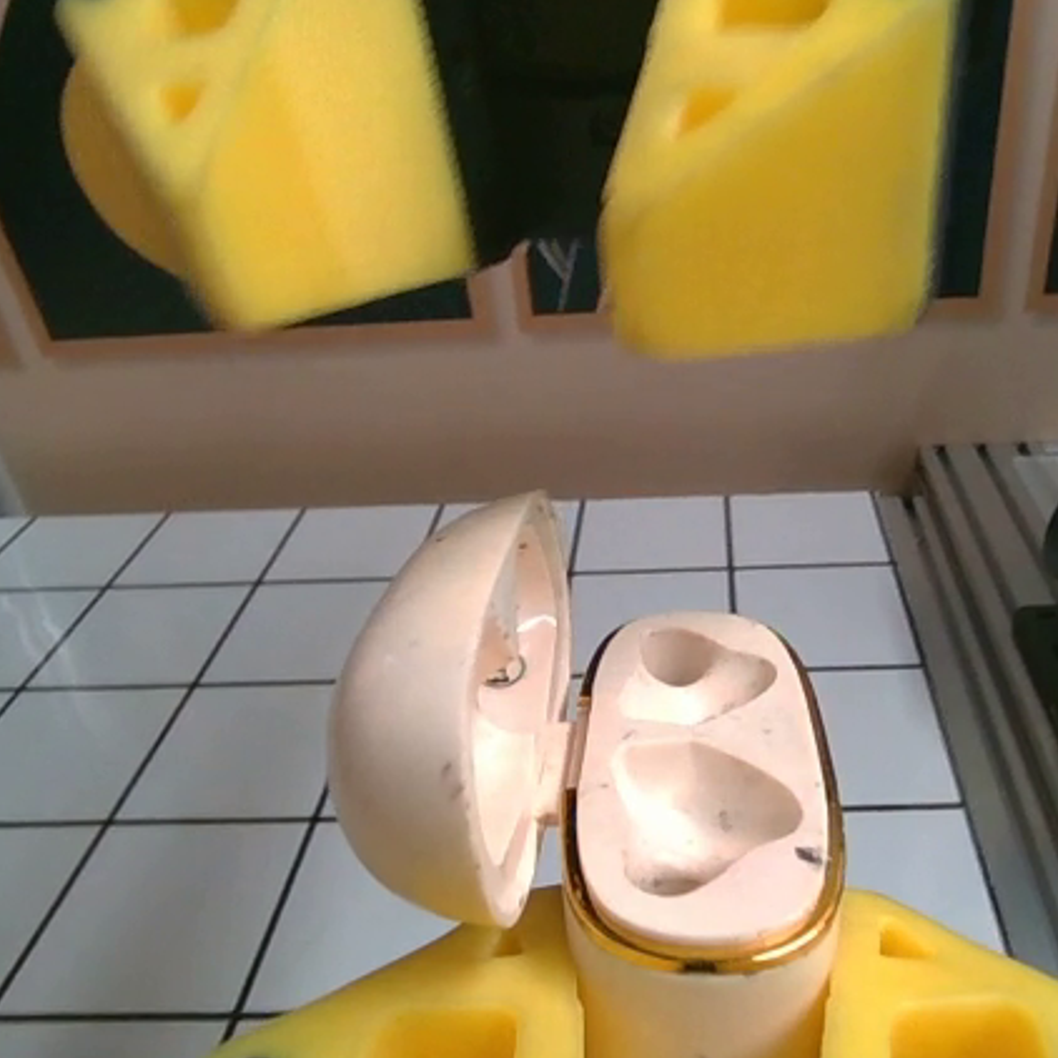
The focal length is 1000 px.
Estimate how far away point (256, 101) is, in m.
0.094
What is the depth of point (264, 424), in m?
0.737
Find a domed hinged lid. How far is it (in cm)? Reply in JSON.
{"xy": [445, 758], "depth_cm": 6.8}
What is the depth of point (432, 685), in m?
0.070
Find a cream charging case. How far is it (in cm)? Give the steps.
Location: (690, 796)
Endpoints: (396, 577), (822, 1002)
Size in pixels = sqrt((822 - 396)^2 + (1002 - 577)^2) = 602 px
Actual size ≈ 4.7 cm
Distance from the camera = focal length * actual size / size in pixels = 1000 * 4.7 / 602 = 7.8 cm
